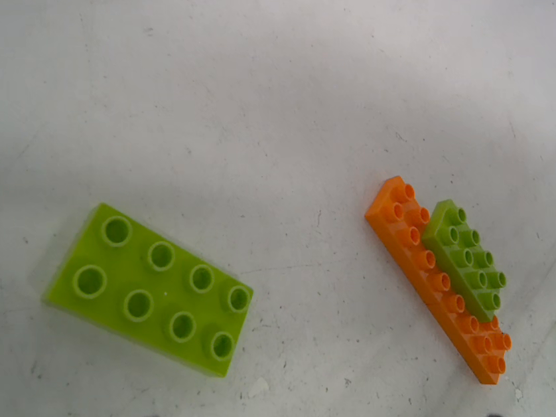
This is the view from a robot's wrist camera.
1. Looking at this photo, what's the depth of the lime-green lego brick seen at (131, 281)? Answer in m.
Approximately 0.143 meters.
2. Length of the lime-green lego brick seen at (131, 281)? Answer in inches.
It measures roughly 2.5 inches.
